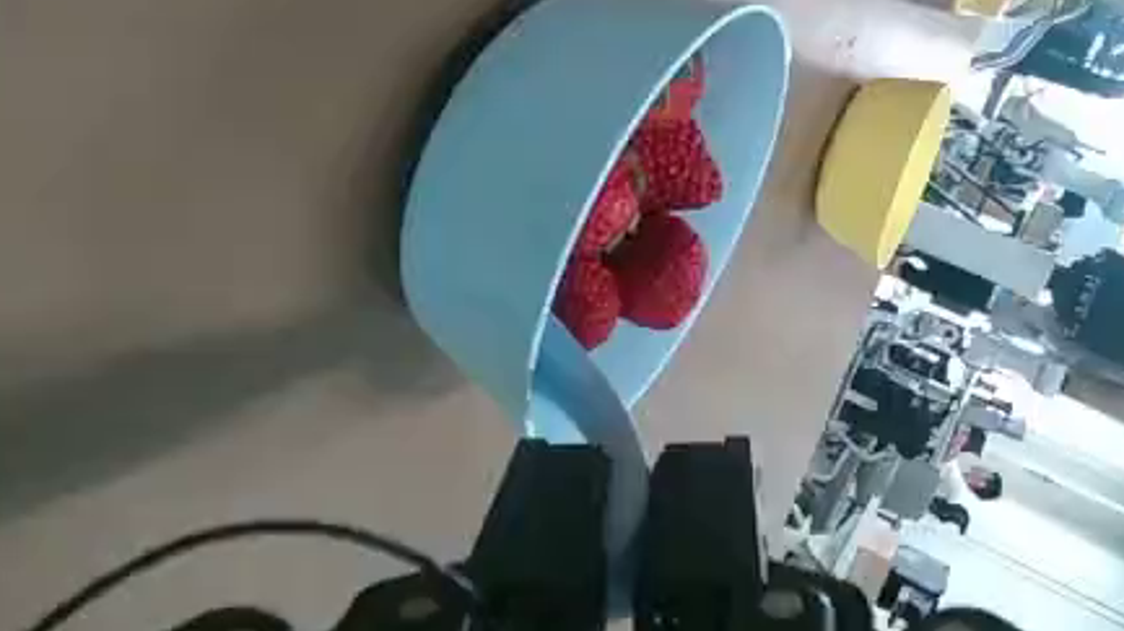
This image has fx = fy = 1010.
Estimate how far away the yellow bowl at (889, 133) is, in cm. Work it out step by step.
Actual span: about 9.9 cm
Edges: (847, 244), (907, 81)
Span in the image = sqrt((907 - 847)^2 + (244 - 81)^2) = 174 px
Depth = focal length * actual span / span in the image = 1010 * 9.9 / 174 = 57.5 cm
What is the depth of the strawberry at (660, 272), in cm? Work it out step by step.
Actual span: about 2.9 cm
Edges: (624, 316), (694, 232)
Span in the image = sqrt((694 - 624)^2 + (316 - 232)^2) = 109 px
Depth = focal length * actual span / span in the image = 1010 * 2.9 / 109 = 26.9 cm
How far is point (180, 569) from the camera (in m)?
0.20
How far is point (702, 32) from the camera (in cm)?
20.4
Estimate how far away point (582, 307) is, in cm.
23.9
